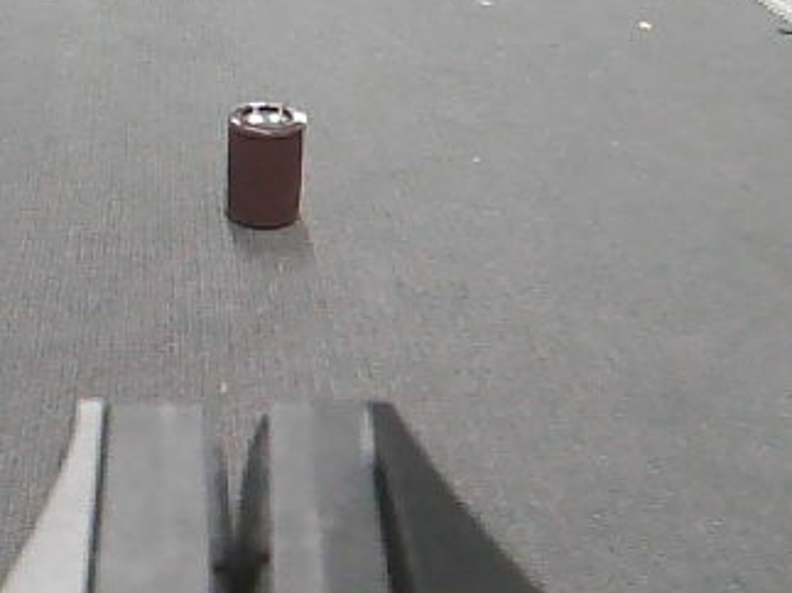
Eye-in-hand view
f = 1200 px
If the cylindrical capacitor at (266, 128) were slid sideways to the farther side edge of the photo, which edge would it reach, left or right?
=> right
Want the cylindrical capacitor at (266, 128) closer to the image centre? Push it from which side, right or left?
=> left
